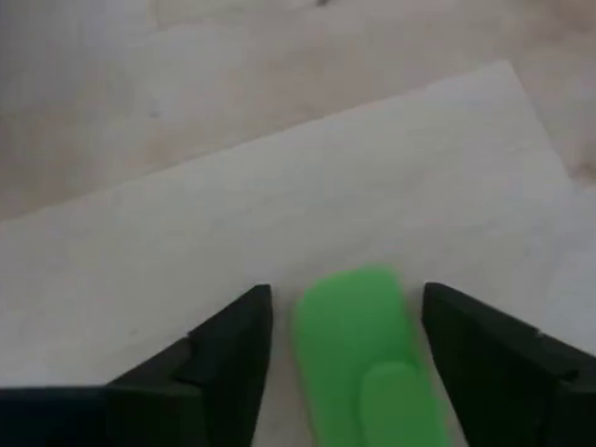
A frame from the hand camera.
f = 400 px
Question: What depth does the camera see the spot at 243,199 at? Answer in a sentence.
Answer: It's about 10.0 cm away.

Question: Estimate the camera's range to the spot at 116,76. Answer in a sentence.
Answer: I'd say 10.8 cm.

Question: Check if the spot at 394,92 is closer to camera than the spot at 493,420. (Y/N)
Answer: N

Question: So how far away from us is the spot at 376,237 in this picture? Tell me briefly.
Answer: 9.6 cm from the camera.

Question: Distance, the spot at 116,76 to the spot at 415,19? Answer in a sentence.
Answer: It's about 8.1 cm.

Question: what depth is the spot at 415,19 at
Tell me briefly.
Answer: Somewhere near 10.6 cm.

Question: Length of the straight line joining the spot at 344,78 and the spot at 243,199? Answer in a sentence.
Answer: They're about 4.1 cm apart.

